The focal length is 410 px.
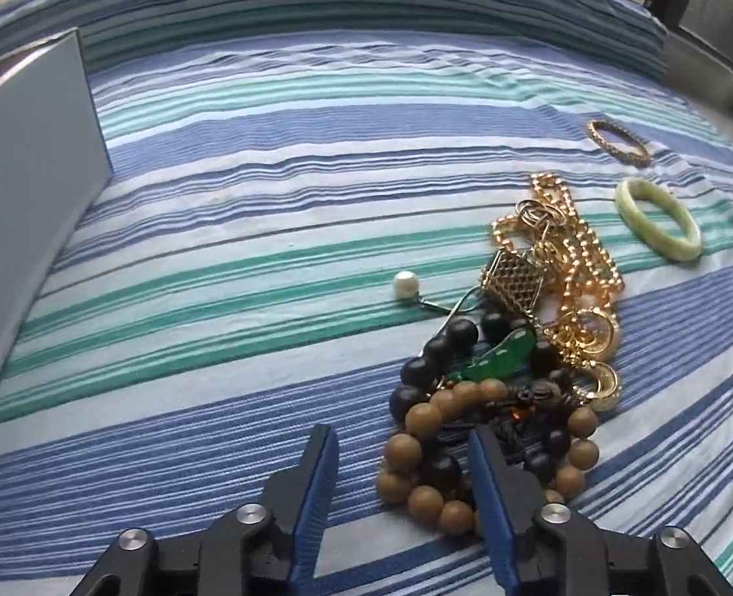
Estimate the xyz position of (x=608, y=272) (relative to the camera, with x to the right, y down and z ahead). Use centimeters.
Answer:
(12.5, -1.5, 18.4)

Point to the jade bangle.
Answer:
(658, 219)

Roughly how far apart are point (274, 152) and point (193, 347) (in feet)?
0.43

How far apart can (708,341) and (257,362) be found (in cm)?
23.9

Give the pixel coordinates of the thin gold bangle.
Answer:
(619, 140)

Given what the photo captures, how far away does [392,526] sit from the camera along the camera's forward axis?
11.4 centimetres

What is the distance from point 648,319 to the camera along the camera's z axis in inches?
6.97

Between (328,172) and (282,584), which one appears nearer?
(282,584)

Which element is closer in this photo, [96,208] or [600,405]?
[600,405]

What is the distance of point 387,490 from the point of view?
0.382 feet

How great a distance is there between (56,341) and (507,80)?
40.7 centimetres

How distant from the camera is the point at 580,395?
142 mm

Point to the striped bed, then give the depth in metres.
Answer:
(247,266), 0.172 metres

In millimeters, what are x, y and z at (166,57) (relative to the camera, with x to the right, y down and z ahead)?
(-213, -254, 333)

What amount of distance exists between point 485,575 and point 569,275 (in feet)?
0.44

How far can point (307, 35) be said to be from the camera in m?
0.37

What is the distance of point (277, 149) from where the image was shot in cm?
22.8

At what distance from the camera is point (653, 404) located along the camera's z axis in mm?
146

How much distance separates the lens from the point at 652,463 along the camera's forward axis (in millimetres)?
128

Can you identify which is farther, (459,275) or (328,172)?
(328,172)
